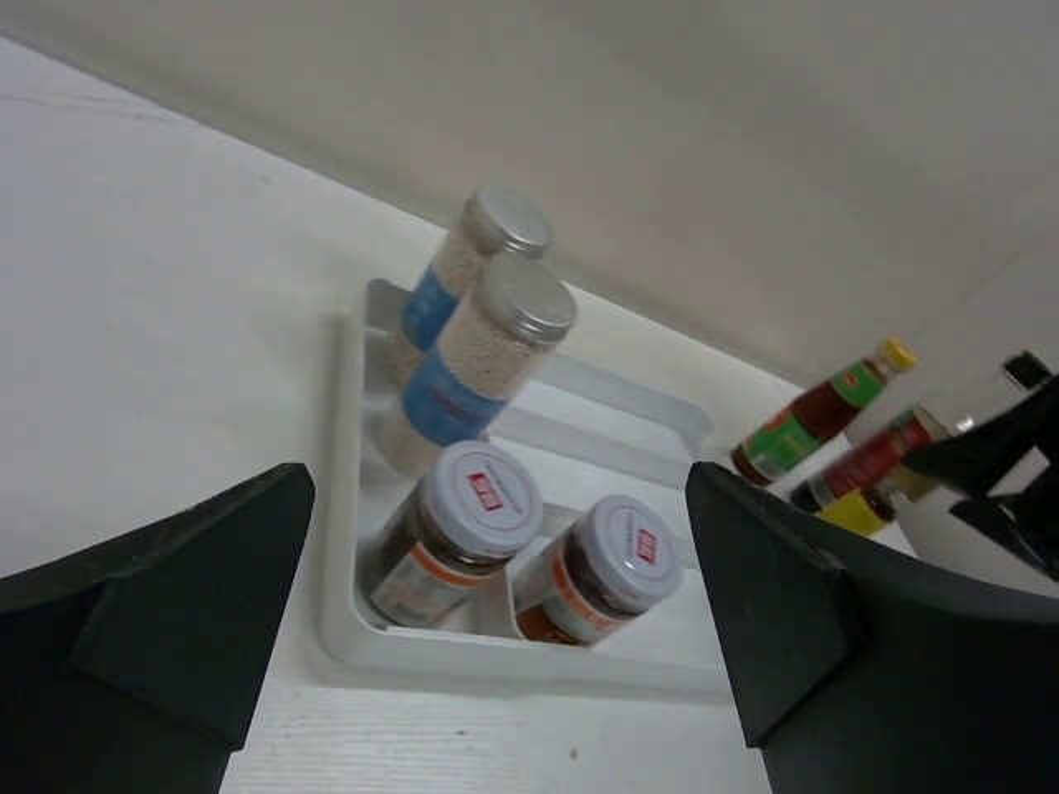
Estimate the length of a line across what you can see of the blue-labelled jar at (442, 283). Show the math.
Real size ≈ 13.1 cm
Edges: (391, 331), (531, 202)
Size in the image = √((531 - 391)² + (331 - 202)²) = 190 px
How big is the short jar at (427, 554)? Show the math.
Real size ≈ 10.6 cm
Edges: (376, 607), (519, 463)
Size in the image = √((519 - 376)² + (607 - 463)²) = 203 px
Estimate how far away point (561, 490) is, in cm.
48.8
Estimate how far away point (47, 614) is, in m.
0.070
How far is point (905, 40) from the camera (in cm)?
59.1
